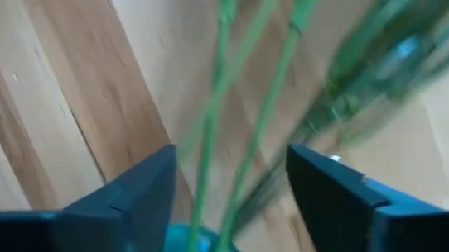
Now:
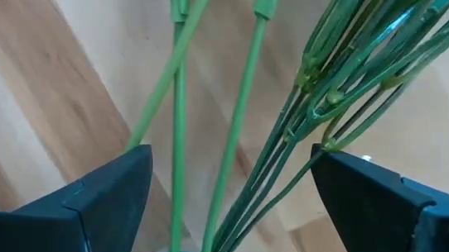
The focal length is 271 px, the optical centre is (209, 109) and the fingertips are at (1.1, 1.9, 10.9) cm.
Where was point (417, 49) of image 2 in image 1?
[421, 74]
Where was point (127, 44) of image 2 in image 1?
[170, 38]
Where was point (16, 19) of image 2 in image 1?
[70, 3]
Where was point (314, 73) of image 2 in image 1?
[338, 80]
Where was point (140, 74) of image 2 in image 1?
[177, 66]
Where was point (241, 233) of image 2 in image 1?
[251, 215]
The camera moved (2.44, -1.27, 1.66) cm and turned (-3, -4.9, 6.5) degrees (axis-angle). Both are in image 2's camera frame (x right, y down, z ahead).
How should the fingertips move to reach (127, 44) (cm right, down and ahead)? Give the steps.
Same point in image 1: (170, 38)
Lens distortion: small
With the camera's turn undone = (170, 38) rotated by (3, 4.9, -6.5) degrees = (184, 27)
Disparity in x = 184 - 127 = 57 px
Pixels from centre = 184 - 209 = -25 px
Depth = (focal length * move right - pixels from centre * move ahead) / disparity = (271 * 2.44 - (-25) * 1.66) / 57 = (661.24 - (-41.5)) / 57 = 702.74 / 57 = 12.3 cm
Right of the camera = (x - centre x) * depth / focal length = (127 - 209) * 12.3 / 271 = -3.7 cm
Down from the camera = (y - centre y) * depth / focal length = (44 - 109) * 12.3 / 271 = -3.0 cm
From the fingertips = (right, down, depth) - fingertips = (-3.7, -3.0, 12.3) - (1.1, 1.9, 10.9) = (-4.8, -4.9, 1.4) cm
Between the fingers? no
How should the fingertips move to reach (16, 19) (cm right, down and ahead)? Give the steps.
Same point in image 1: (70, 3)
Lens distortion: small
With the camera's turn undone = (70, 3) rotated by (3, 4.9, -6.5) degrees = (84, 6)
Disparity in x = 84 - 16 = 68 px
Pixels from centre = 84 - 209 = -125 px
Depth = (focal length * move right - pixels from centre * move ahead) / disparity = (271 * 2.44 - (-125) * 1.66) / 68 = (661.24 - (-207.5)) / 68 = 868.74 / 68 = 12.8 cm
Right of the camera = (x - centre x) * depth / focal length = (16 - 209) * 12.8 / 271 = -9.1 cm
Down from the camera = (y - centre y) * depth / focal length = (19 - 109) * 12.8 / 271 = -4.3 cm
From the fingertips = (right, down, depth) - fingertips = (-9.1, -4.3, 12.8) - (1.1, 1.9, 10.9) = (-10.2, -6.2, 1.9) cm
Between the fingers? no
